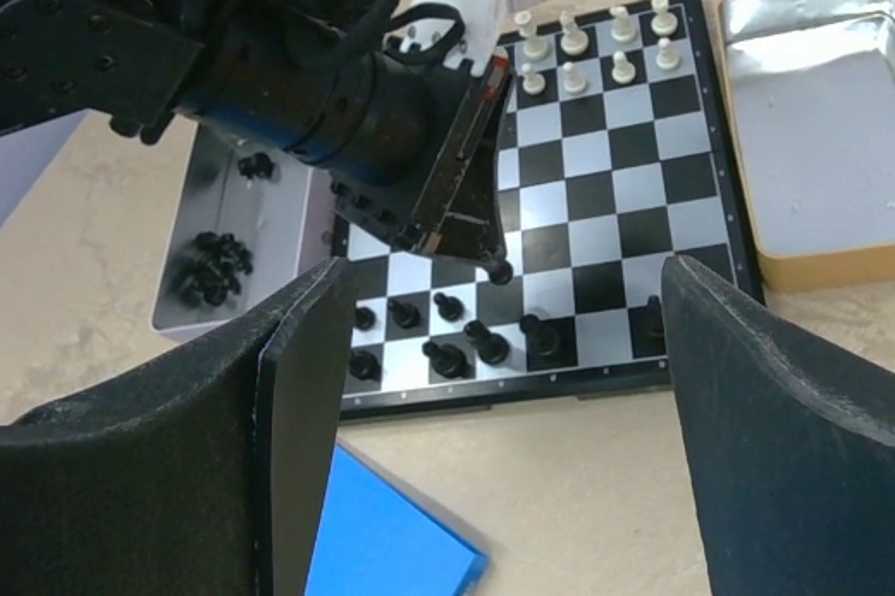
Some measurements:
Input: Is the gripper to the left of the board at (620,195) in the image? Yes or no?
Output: yes
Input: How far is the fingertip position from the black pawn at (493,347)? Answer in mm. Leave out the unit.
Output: 307
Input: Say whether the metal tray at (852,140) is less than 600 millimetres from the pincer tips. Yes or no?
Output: yes
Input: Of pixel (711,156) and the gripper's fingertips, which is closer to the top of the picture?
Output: pixel (711,156)
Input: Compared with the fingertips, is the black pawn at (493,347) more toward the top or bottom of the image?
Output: bottom
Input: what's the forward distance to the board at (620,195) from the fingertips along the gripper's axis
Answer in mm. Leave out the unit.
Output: 216
